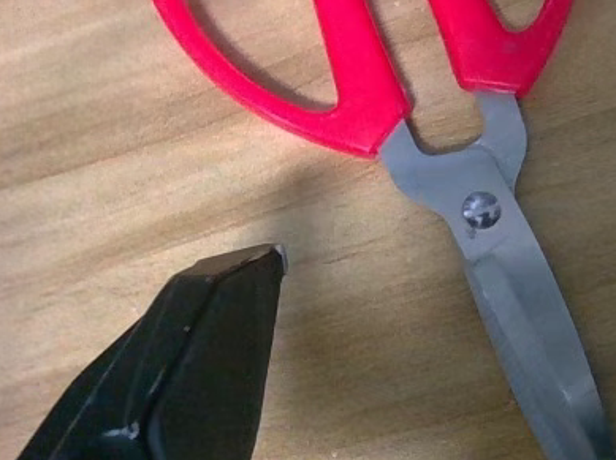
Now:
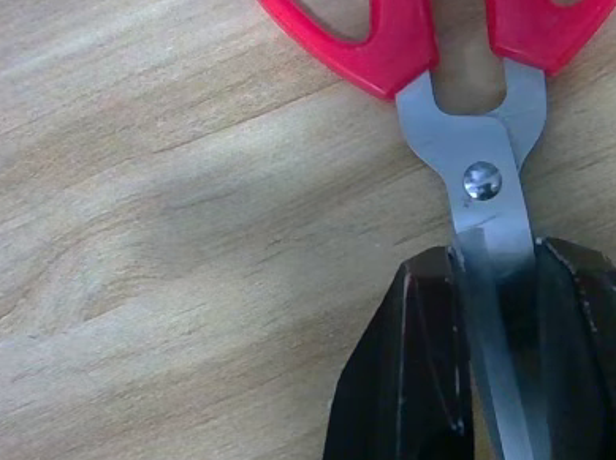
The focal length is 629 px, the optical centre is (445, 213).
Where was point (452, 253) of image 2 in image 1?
on the gripper
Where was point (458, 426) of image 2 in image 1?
on the gripper
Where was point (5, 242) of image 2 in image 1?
out of view
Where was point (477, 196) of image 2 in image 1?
moved
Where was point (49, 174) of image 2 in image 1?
out of view
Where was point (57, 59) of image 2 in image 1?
out of view
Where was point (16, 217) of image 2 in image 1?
out of view
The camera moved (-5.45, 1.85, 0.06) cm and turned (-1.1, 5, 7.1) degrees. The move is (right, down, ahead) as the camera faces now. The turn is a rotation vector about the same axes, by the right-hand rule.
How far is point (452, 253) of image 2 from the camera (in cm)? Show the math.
Match in image 1: it moves with the camera, so can't triangulate
Depth by eye ≈ 9.8 cm
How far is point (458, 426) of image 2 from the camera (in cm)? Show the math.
Match in image 1: it moves with the camera, so can't triangulate
Depth by eye ≈ 6.7 cm
